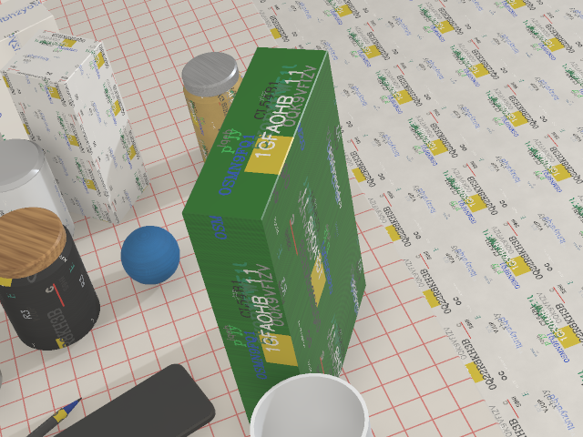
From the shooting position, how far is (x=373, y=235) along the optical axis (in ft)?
3.575

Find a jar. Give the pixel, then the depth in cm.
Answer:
[44,280], 98.1 cm

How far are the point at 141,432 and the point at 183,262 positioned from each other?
20.1 centimetres

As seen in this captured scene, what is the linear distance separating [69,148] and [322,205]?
32.9cm

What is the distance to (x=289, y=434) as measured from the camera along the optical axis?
0.894 metres

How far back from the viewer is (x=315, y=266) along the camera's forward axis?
872 millimetres

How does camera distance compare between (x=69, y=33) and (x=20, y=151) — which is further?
(x=69, y=33)

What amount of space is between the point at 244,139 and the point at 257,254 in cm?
8.6

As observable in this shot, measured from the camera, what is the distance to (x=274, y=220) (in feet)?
2.499

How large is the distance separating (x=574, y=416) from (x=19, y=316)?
45.30 inches

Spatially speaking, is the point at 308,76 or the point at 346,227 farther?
the point at 346,227

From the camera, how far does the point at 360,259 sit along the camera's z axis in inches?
39.92

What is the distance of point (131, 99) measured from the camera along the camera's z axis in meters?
1.294

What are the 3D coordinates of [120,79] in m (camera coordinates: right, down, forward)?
(-0.202, -0.164, 1.324)

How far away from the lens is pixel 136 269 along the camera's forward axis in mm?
1054

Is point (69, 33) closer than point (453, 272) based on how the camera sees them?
Yes

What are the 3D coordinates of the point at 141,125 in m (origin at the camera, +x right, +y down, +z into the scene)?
(-0.168, -0.105, 1.260)

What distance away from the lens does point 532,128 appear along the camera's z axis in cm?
237.3
